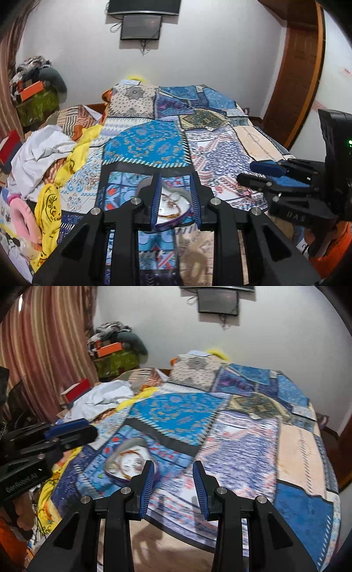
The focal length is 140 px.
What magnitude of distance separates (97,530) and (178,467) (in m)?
0.199

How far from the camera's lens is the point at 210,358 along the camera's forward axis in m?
0.634

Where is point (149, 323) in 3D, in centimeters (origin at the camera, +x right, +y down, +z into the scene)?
(-26.5, -130.4, 124.6)

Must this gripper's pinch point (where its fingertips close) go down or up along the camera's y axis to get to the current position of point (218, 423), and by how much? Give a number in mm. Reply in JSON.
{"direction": "up", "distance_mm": 55}

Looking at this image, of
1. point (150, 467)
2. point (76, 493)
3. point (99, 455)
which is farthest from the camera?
point (99, 455)

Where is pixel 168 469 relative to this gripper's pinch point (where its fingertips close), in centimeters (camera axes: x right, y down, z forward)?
(-0.7, 3.3, 11.3)

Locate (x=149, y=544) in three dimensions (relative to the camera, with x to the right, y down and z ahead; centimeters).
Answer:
(-2.5, 12.9, 11.5)

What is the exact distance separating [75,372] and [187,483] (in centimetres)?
187.9

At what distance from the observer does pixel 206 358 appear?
0.614 meters

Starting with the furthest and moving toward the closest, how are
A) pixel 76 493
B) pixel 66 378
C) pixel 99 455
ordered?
pixel 66 378, pixel 99 455, pixel 76 493

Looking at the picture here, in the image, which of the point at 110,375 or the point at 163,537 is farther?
the point at 110,375

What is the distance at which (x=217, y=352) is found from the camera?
120.9cm

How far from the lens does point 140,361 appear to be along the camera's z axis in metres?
1.693

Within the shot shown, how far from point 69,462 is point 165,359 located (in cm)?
158.3

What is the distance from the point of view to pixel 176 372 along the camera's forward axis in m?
0.624

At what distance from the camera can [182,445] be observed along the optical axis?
0.287 m

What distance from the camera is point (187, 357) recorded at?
24.35 inches

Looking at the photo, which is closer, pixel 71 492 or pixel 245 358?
pixel 71 492

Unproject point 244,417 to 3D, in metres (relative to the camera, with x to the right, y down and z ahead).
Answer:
(0.188, -0.037, 0.312)

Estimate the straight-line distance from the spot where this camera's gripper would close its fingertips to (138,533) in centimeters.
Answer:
9.8

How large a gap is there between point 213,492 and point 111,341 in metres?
1.694

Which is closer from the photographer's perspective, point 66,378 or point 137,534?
point 137,534

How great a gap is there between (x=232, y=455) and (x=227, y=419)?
139mm

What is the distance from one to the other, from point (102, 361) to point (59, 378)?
23.31 inches

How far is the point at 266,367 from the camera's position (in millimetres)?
1048

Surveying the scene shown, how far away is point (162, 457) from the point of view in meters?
0.270

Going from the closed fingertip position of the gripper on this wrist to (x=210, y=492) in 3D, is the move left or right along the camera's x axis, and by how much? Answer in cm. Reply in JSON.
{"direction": "right", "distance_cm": 2.3}
